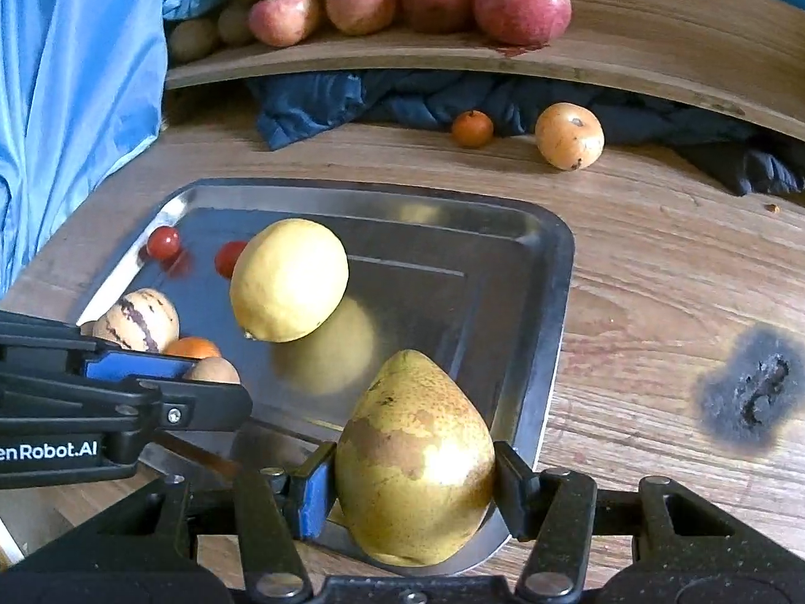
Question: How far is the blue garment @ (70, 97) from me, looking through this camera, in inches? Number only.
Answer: 12.6

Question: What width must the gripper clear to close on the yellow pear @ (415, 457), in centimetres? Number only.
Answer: 4.5

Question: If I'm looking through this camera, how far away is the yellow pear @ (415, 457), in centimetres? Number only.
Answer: 11.3

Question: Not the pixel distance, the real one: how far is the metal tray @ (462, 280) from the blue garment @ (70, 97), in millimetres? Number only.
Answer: 441

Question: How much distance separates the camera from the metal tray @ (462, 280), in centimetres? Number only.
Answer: 24.1

